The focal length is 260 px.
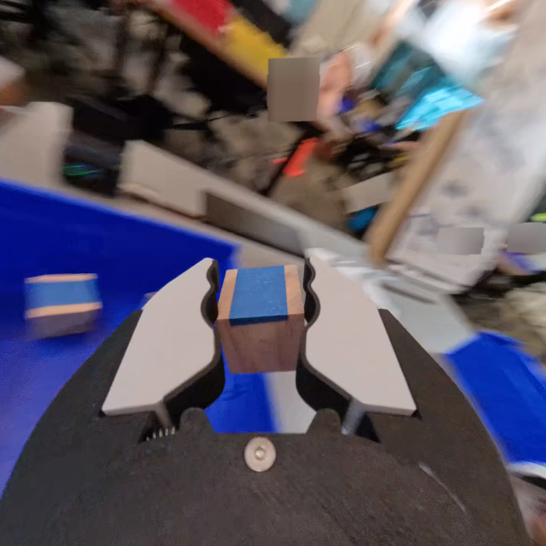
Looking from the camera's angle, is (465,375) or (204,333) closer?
(204,333)

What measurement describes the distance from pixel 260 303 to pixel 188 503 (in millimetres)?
80

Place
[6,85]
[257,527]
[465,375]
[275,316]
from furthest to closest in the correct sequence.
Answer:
[465,375]
[6,85]
[275,316]
[257,527]

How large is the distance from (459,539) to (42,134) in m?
0.540

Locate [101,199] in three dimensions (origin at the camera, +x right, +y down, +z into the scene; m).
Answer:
(-0.238, -0.099, 0.351)

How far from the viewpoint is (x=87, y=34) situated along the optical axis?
236.8 centimetres

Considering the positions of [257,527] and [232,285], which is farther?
[232,285]

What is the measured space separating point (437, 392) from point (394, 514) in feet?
0.111

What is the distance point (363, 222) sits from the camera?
2986mm

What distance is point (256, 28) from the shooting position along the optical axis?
6.457ft

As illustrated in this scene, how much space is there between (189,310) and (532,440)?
2.394ft

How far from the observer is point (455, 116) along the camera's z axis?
0.346 metres

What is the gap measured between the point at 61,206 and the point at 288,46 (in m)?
2.359

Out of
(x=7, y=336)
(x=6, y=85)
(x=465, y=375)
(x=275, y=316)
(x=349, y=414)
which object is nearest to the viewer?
(x=349, y=414)

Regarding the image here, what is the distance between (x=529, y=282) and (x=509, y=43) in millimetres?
3665

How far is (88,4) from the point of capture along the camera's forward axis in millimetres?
1139

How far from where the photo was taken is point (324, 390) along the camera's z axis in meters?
0.068

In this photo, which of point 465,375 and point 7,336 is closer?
point 7,336

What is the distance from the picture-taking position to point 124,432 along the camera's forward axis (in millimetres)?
55

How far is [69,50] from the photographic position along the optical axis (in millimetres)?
1999

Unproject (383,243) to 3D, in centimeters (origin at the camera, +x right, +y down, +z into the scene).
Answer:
(16.4, -4.2, 39.4)

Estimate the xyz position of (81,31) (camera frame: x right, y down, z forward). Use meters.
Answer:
(-1.736, -2.166, 2.322)

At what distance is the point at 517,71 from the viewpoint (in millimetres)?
370
